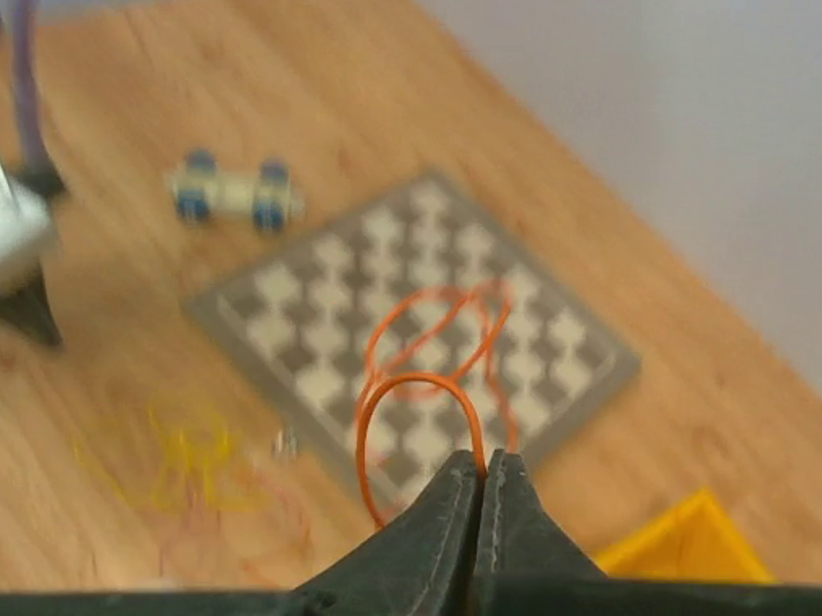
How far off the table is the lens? 52.4 centimeters.
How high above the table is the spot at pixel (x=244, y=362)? 2.4 centimeters.
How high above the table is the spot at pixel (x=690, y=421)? 0.0 centimeters.
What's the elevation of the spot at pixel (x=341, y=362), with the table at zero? 2.4 centimeters.
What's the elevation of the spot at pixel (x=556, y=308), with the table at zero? 2.3 centimeters.
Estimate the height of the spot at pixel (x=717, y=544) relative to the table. 6.3 centimeters.
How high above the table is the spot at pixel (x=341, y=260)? 2.6 centimeters.
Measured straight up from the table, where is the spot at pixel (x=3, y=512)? 0.0 centimeters.
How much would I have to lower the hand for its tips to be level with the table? 38.8 centimeters.
